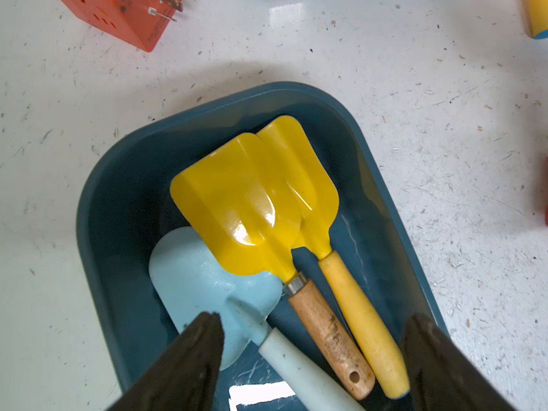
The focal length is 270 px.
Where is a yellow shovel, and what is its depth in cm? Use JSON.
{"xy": [231, 194], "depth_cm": 18.4}
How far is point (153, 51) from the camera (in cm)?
22.3
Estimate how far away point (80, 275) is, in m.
0.190
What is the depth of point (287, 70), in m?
0.241
